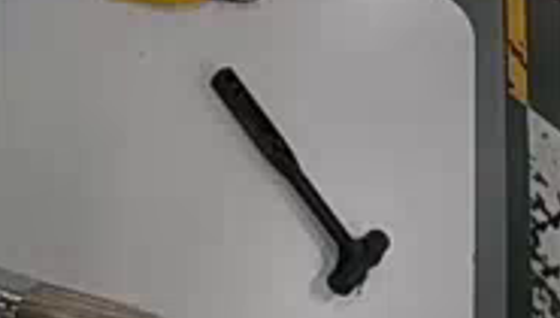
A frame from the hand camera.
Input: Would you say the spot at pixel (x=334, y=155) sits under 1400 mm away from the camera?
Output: yep
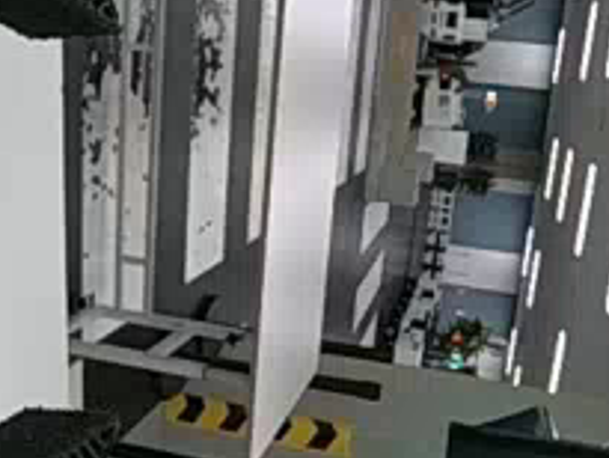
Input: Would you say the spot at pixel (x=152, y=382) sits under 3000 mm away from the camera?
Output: yep
